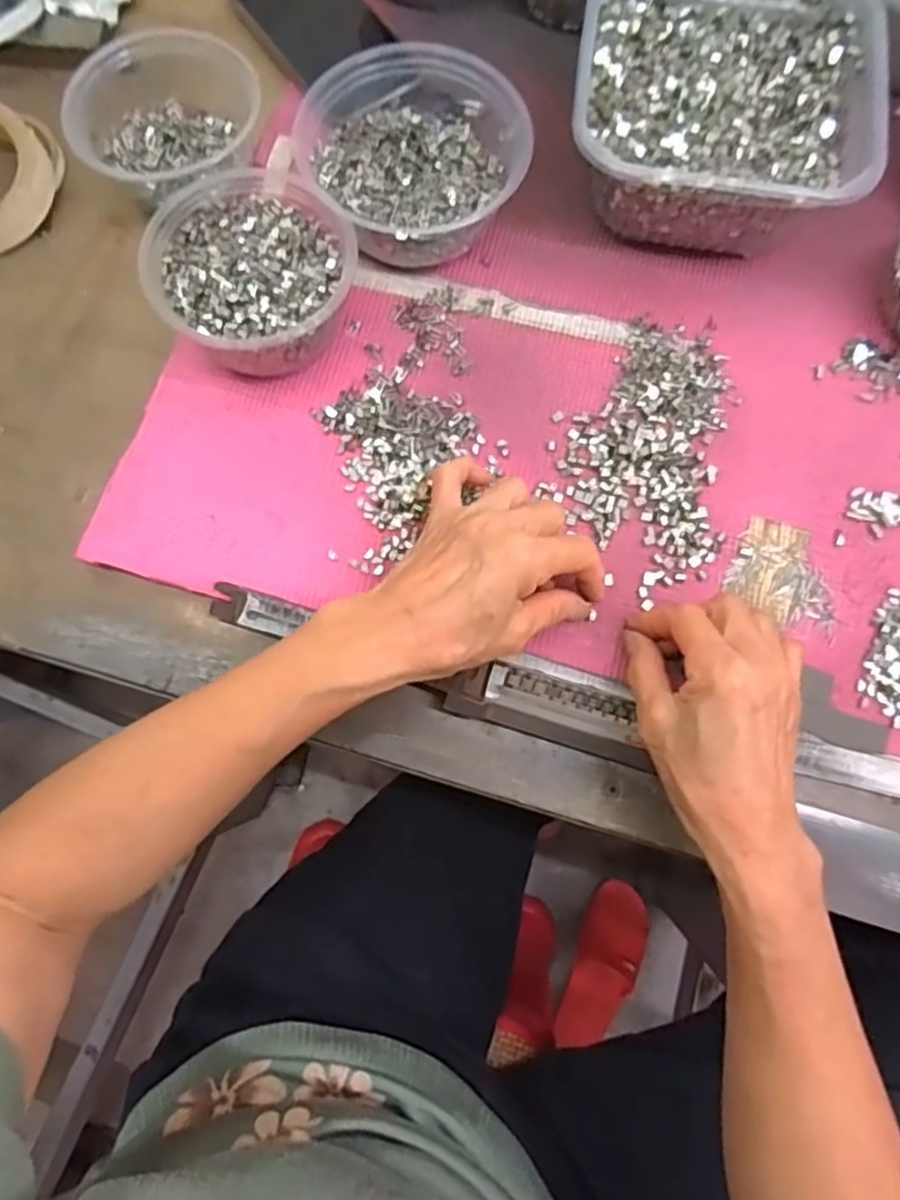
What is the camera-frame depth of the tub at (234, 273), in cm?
40.8
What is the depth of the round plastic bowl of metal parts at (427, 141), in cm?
43.0
